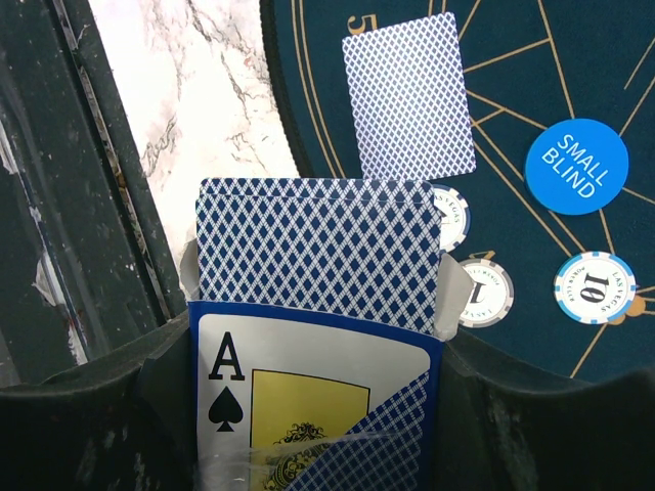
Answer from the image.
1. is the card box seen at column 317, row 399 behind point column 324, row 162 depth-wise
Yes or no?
No
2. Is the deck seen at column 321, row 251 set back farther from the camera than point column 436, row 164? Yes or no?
No
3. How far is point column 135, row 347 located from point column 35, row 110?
269 mm or so.
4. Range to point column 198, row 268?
Point column 198, row 268 sits about 106 mm away.
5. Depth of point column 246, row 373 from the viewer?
103 mm, roughly.
